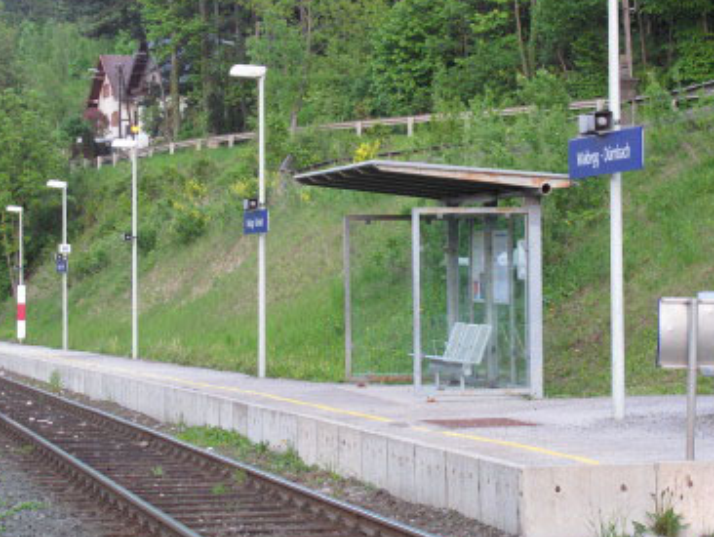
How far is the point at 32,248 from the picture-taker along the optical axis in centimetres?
7072

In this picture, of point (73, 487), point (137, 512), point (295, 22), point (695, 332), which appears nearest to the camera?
point (695, 332)

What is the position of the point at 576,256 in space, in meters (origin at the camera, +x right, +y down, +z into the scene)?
(4.17, -0.23, 24.98)

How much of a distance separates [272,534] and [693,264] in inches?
509

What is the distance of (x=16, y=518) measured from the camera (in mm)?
12500

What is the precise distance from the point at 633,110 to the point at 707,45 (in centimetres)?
2183

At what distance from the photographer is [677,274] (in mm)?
21997

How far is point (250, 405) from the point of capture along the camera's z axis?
17575mm

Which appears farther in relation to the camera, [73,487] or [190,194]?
[190,194]

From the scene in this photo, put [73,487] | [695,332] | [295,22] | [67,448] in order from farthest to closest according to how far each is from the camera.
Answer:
1. [295,22]
2. [67,448]
3. [73,487]
4. [695,332]

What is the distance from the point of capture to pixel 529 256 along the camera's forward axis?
671 inches

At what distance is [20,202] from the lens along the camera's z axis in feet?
224

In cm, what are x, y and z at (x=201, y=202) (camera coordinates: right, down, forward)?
(-617, -264, 5171)

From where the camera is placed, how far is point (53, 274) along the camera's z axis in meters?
65.0

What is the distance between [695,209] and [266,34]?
44.1 metres

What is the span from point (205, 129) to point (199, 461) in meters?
60.3

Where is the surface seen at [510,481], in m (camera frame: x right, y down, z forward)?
(1.20, 1.67, 10.41)

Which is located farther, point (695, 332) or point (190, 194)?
point (190, 194)

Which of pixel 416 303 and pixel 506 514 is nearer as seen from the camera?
pixel 506 514

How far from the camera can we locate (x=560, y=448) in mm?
11871

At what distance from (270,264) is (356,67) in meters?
22.9

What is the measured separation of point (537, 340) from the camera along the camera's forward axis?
17.3 meters

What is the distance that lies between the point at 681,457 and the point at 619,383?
3.22m
